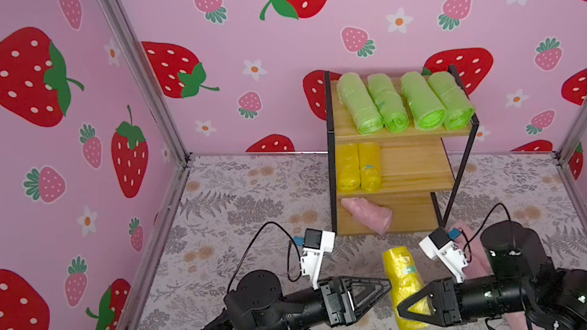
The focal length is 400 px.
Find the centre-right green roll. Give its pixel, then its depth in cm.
(457, 109), 77.5 cm
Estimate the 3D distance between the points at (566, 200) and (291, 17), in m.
0.886
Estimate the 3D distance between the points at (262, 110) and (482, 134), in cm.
66.3
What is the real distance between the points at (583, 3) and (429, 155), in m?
0.484
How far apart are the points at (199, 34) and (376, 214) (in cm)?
60.7
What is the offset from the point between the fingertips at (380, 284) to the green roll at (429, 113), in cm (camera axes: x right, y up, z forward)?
10.6, 29.9, 15.0
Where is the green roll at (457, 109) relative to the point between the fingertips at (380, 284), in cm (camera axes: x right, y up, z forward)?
15.8, 30.6, 14.2
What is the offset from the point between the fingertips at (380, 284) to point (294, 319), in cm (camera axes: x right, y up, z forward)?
-12.7, -3.5, -6.1
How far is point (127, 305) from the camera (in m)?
0.974
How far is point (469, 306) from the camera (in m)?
0.570
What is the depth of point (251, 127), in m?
1.174
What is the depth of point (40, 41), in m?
0.707
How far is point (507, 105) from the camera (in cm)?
113.9
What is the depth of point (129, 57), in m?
0.969
